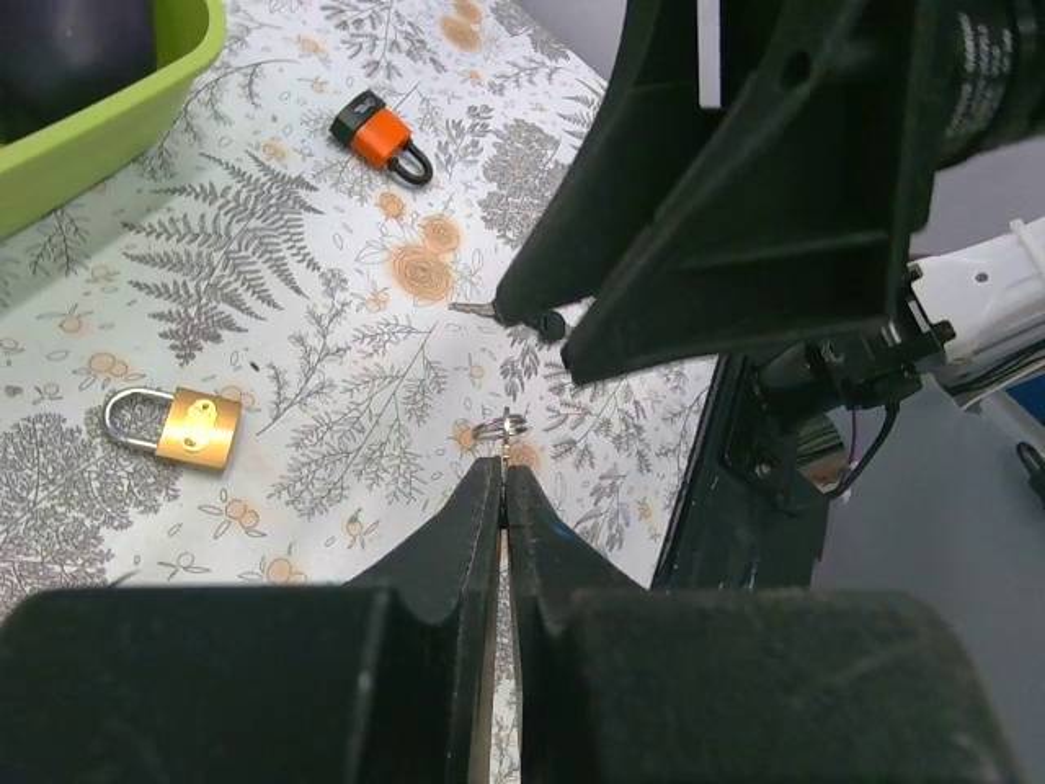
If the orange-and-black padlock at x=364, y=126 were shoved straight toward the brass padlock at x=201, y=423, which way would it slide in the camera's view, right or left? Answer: Left
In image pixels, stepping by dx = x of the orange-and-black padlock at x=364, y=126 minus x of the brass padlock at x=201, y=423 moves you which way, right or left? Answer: Right
